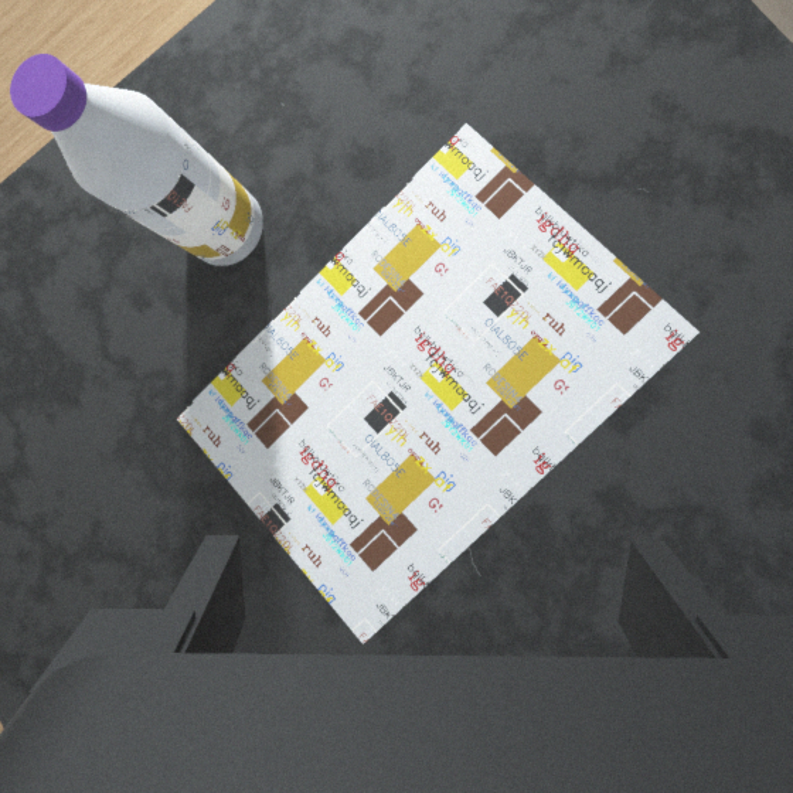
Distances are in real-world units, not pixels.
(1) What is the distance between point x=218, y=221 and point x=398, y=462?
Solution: 19.8 cm
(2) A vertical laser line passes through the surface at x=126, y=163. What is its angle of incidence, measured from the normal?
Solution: 63°
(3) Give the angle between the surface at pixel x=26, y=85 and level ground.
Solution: 0°
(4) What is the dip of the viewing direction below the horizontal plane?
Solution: 78°
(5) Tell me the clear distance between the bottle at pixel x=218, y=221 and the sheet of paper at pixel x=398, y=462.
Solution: 5.0 cm
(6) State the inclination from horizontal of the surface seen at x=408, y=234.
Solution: 0°
